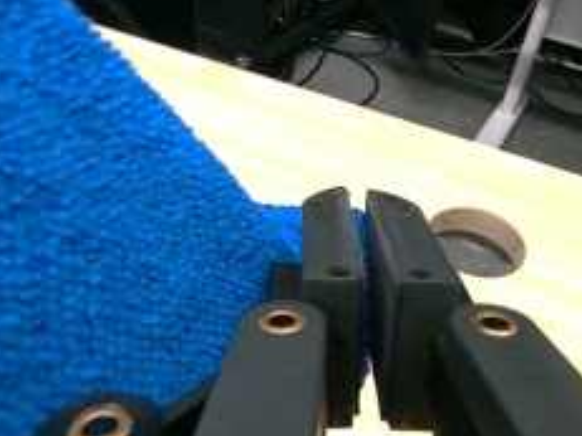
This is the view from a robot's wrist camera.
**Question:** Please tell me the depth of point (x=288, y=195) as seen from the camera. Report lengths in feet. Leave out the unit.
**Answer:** 1.0

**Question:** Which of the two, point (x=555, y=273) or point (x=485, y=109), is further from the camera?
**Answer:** point (x=485, y=109)

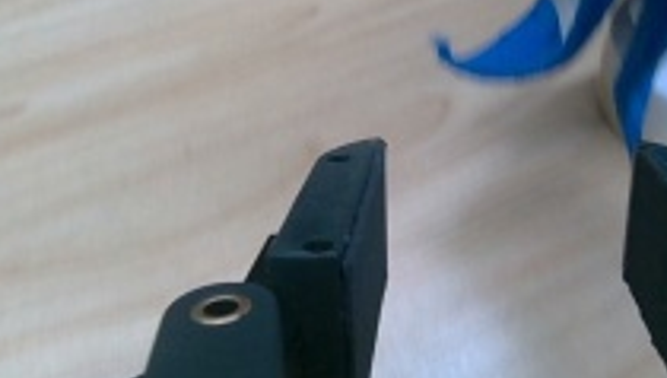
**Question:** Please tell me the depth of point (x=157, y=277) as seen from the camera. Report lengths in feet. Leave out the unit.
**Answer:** 0.6

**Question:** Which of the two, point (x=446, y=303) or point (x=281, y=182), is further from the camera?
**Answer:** point (x=281, y=182)

